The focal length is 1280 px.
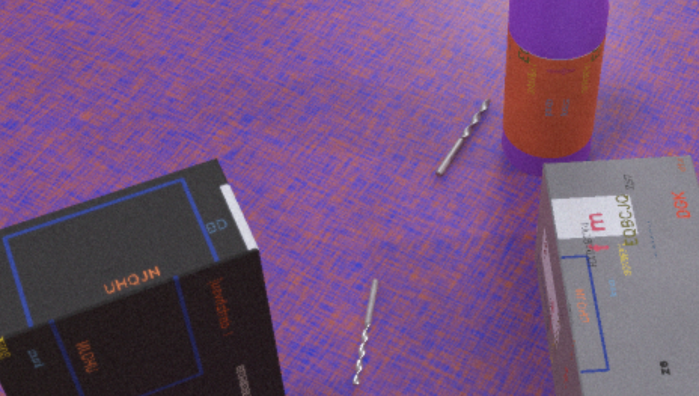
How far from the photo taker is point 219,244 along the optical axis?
42.1cm

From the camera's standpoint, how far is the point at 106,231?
42.8 cm

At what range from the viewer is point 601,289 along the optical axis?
0.521 m

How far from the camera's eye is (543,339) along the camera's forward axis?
0.591 metres

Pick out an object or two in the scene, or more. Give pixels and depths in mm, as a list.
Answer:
- box (641, 336): 505 mm
- bottle (555, 44): 580 mm

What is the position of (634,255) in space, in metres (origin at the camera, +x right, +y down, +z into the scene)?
(0.120, 0.024, 0.531)

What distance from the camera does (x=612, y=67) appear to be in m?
0.701

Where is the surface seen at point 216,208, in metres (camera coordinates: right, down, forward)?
(-0.044, 0.003, 0.431)

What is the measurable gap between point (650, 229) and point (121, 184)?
276 mm

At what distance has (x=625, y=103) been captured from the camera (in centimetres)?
68.3

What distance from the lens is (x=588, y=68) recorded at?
597 millimetres

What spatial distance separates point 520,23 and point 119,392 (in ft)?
0.835

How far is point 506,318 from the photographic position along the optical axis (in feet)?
1.967
